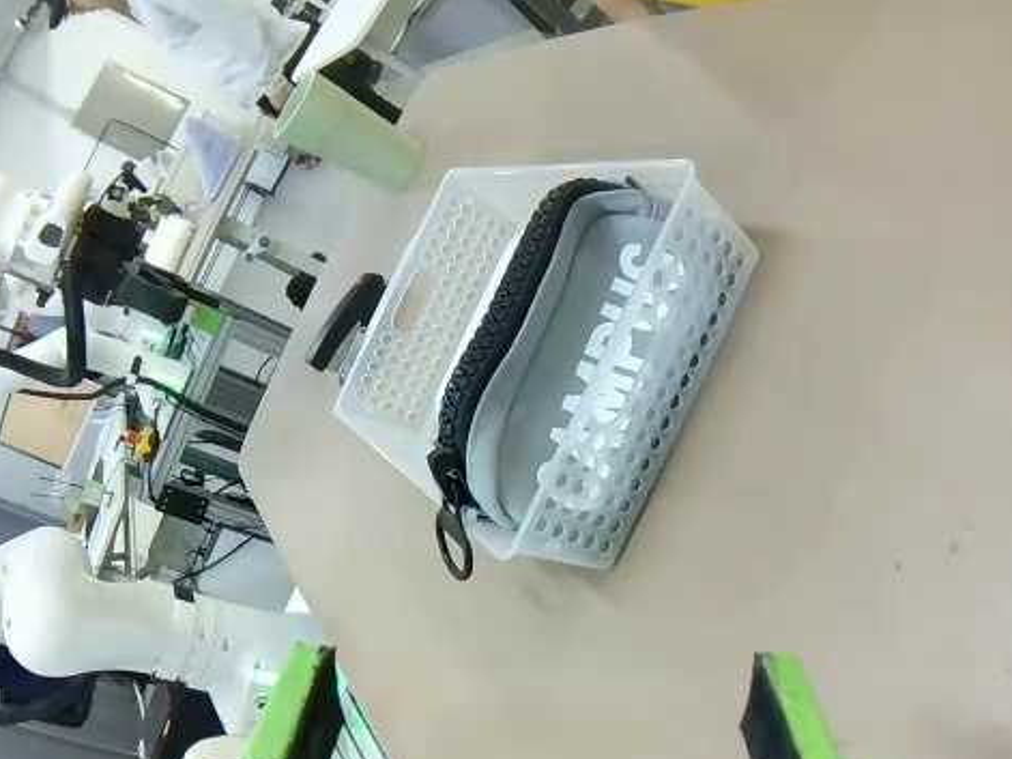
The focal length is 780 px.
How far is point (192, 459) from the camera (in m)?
2.164
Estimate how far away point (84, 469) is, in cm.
266.3
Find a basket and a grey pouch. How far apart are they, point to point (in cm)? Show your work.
Basket: pixel (673, 297), depth ≈ 37.3 cm
Grey pouch: pixel (506, 390), depth ≈ 39.0 cm
Difference in the image plane ≈ 9.4 cm
Depth difference = 39.0 - 37.3 = 1.7 cm
Distance = √(difference in the image plane² + depth difference²) = √(9.4² + 1.7²) = 9.6 cm
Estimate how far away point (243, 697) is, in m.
0.848
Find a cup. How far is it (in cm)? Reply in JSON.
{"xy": [325, 121], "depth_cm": 79.6}
